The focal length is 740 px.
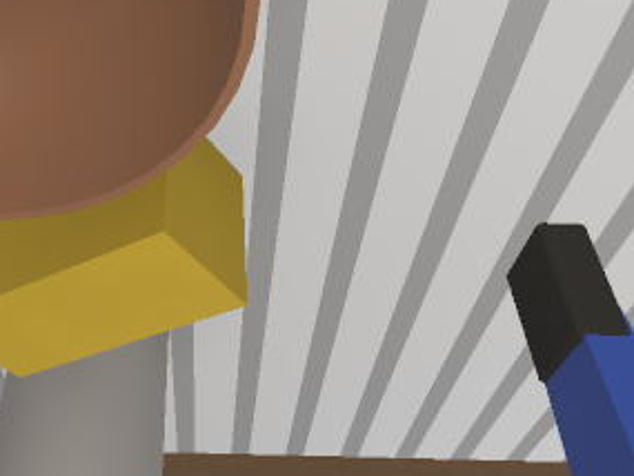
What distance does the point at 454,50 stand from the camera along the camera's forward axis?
224 mm

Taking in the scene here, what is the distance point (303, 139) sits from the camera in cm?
24.8

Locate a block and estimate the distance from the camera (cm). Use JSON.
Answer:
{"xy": [116, 268], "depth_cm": 20.8}

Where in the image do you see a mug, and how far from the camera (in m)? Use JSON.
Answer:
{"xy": [78, 454], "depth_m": 0.263}

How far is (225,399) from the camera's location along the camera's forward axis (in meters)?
0.405

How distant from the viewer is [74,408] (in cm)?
27.2

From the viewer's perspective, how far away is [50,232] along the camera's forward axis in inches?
8.65

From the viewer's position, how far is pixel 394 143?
0.255 metres

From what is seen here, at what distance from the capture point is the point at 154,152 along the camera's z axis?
7.19 inches
